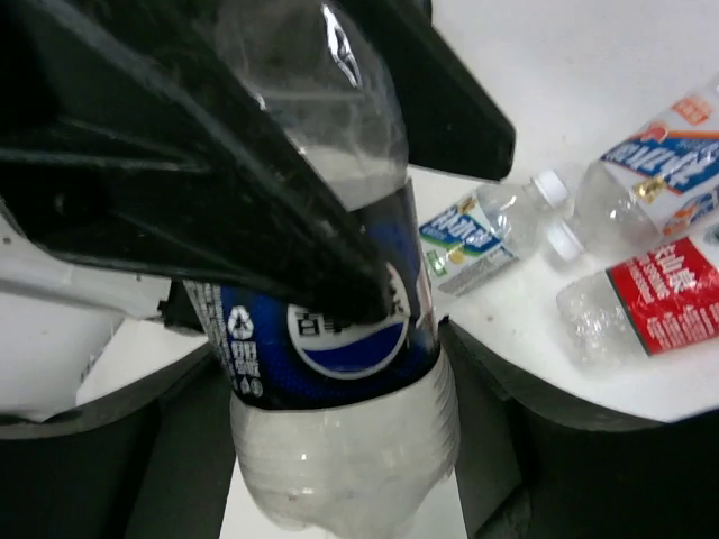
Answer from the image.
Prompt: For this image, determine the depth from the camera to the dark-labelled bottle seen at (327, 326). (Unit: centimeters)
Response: 8 cm.

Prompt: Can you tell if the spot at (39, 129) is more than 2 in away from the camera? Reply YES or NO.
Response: YES.

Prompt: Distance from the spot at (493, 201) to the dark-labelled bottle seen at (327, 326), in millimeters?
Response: 292 mm.

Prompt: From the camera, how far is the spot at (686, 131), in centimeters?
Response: 27 cm.

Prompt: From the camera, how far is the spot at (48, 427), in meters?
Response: 0.07 m.

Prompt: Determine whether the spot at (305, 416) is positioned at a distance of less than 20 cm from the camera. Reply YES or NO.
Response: YES.

